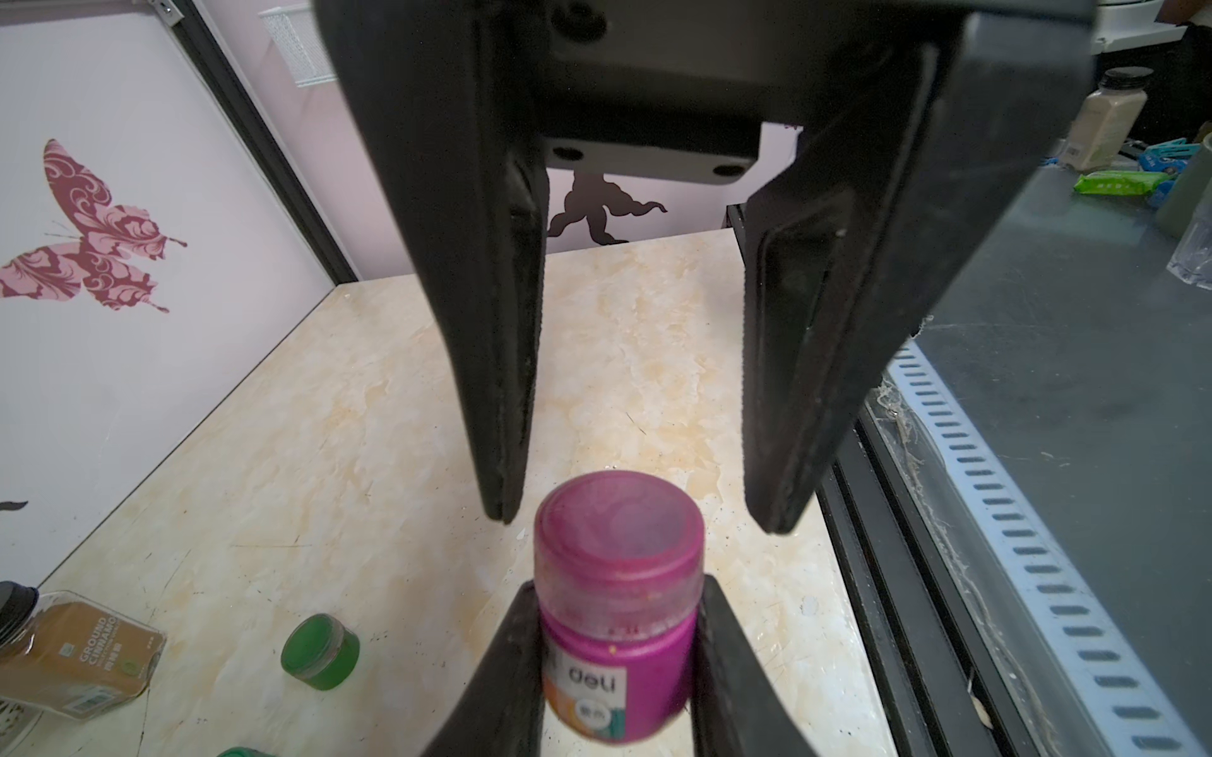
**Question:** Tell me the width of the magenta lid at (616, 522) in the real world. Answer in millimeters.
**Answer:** Something like 31 millimeters.

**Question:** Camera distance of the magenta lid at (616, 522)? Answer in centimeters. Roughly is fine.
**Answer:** Roughly 8 centimeters.

